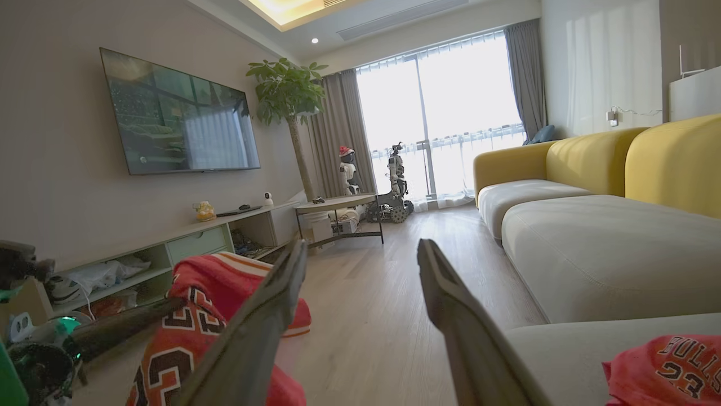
The distance between the camera and the round table at (338, 206) comes out to 90.8 inches.
The spot at (96, 377) is at a depth of 44.6 inches.
The Euclidean distance from the spot at (262, 92) to the round table at (338, 206) measures 67.1 inches.
